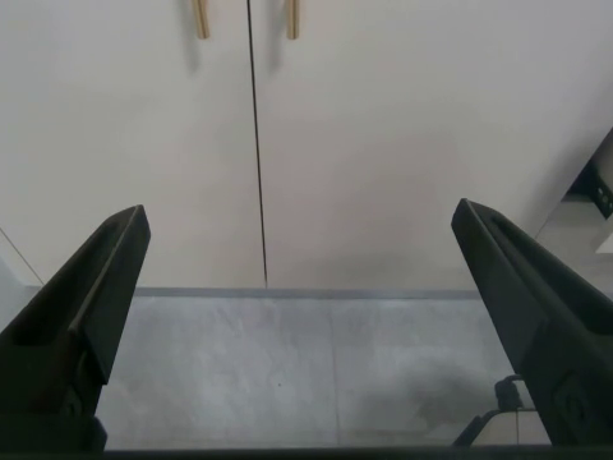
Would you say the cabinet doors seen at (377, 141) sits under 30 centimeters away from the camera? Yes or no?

no

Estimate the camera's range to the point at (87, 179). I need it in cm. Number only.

46

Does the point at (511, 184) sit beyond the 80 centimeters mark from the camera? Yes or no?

no

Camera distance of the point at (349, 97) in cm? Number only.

40

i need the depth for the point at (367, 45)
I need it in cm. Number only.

37

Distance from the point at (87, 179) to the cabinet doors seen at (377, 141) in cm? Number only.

33

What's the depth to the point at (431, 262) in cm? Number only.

59

